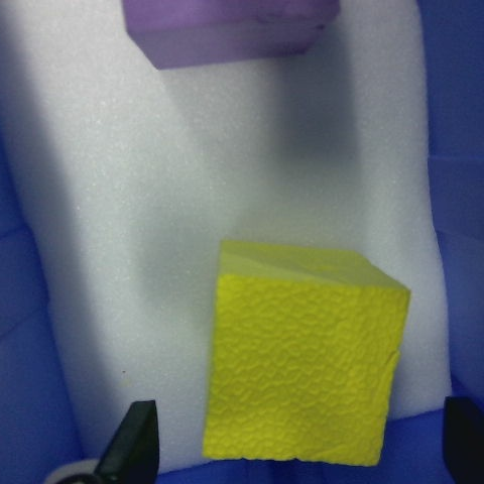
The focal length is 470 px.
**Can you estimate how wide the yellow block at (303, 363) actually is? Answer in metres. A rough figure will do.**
0.06 metres

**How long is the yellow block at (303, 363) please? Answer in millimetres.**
82 millimetres

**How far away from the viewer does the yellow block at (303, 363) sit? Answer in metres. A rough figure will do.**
0.15 metres

